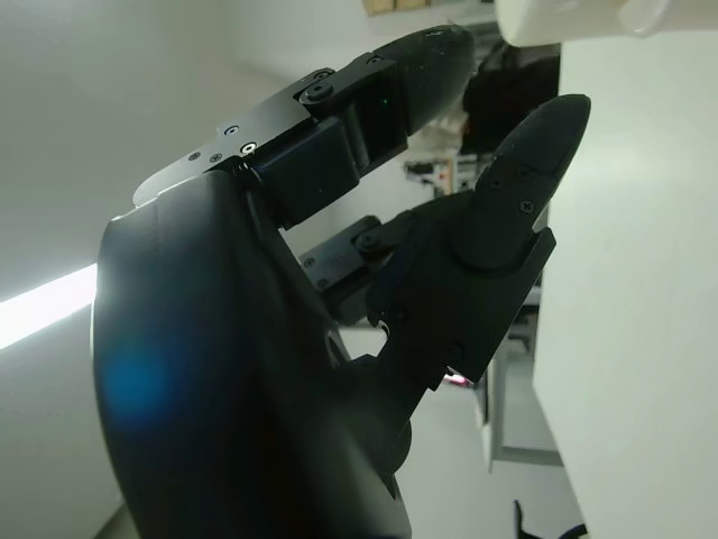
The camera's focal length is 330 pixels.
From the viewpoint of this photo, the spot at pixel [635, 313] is 0.351 m away.
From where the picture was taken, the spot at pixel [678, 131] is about 0.265 m away.
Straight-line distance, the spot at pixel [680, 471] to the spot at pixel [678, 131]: 0.296 m.
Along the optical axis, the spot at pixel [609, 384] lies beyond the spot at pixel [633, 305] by 0.066 m.
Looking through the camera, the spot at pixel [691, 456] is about 0.271 m away.
